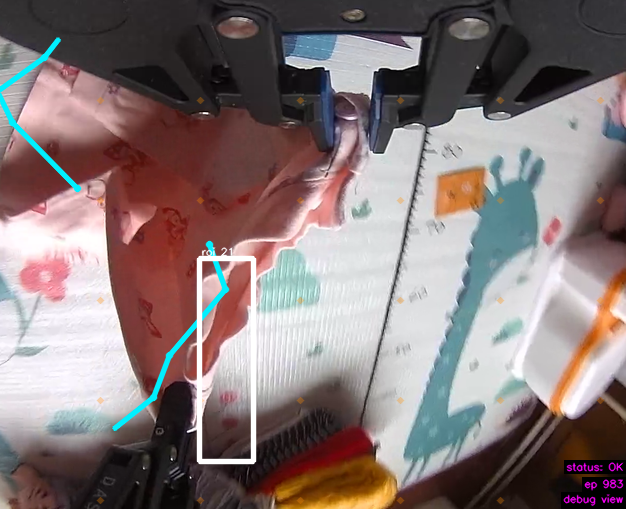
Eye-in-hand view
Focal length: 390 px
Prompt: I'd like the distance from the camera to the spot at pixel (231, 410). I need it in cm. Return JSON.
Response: {"result_cm": 48.8}

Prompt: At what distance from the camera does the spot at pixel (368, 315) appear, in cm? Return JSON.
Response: {"result_cm": 50.7}

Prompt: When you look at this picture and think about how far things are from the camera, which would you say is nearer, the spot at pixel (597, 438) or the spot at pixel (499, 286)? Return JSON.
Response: {"result": "spot at pixel (499, 286)"}

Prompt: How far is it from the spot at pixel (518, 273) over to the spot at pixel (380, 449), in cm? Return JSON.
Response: {"result_cm": 43.5}

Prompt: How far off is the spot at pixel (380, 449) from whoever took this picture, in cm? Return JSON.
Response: {"result_cm": 70.7}

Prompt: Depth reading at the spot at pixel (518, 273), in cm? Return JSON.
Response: {"result_cm": 62.3}

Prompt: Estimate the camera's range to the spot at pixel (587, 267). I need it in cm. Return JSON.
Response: {"result_cm": 59.9}

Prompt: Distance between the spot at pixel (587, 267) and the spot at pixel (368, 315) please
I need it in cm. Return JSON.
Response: {"result_cm": 44.9}

